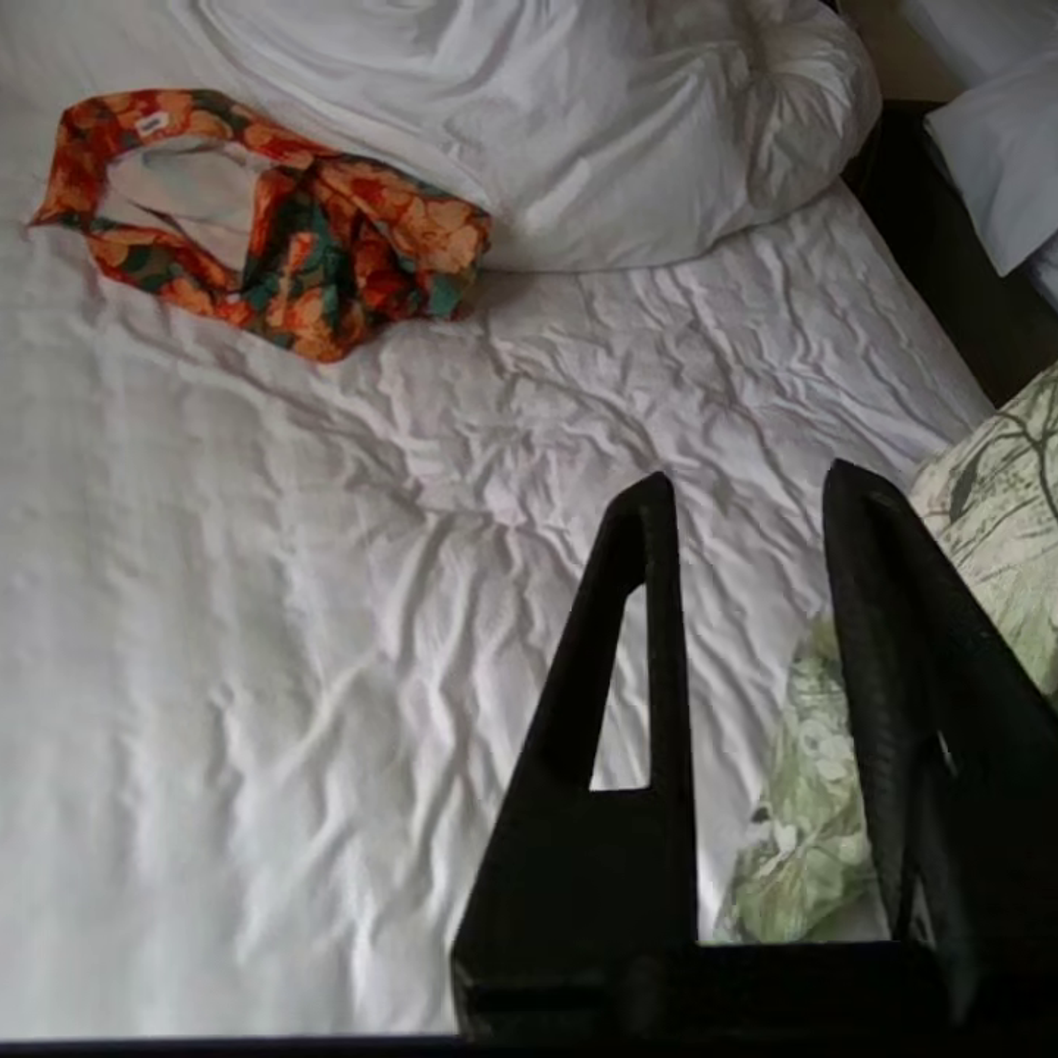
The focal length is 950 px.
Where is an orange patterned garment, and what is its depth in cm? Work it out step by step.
Pixel: (276, 232)
Edge pixels: (56, 138), (454, 311)
Span in the image = sqrt((454 - 56)^2 + (311 - 138)^2) = 434 px
True span: about 44.8 cm
Distance from the camera = focal length * true span / span in the image = 950 * 44.8 / 434 = 98.1 cm
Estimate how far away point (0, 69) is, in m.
1.038
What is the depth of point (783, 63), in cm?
130.7
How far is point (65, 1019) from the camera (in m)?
0.564
